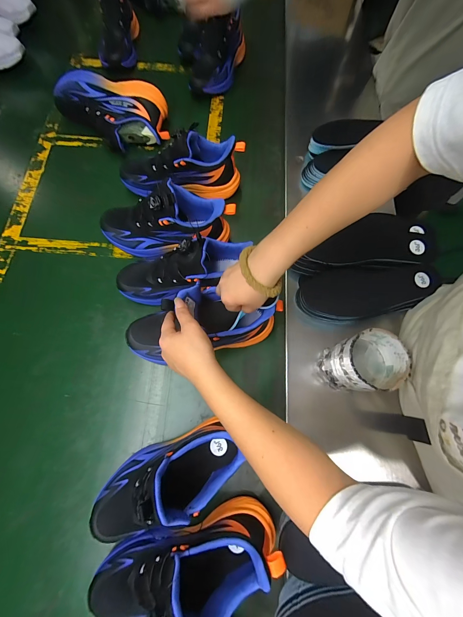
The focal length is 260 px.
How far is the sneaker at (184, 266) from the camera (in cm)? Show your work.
Edge pixels: (117, 288), (252, 243)
Real span parallel to the image plane ≈ 25.6 cm
Span in pixels = √((252 - 117)² + (288 - 243)²) = 142 px
Distance = focal length · real span / span in pixels = 260 · 25.6 / 142 = 46.9 cm
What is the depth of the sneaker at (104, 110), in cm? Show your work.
Edge pixels: (53, 95), (167, 116)
Real span parallel to the image plane ≈ 27.1 cm
Span in pixels = √((167 - 53)² + (116 - 95)²) = 116 px
Distance = focal length · real span / span in pixels = 260 · 27.1 / 116 = 60.7 cm
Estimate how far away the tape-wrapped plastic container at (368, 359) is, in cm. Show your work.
Edge pixels: (316, 362), (410, 362)
Real span parallel to the image plane ≈ 14.5 cm
Span in pixels = 410 - 316 = 94 px
Distance = focal length · real span / span in pixels = 260 · 14.5 / 94 = 40.1 cm
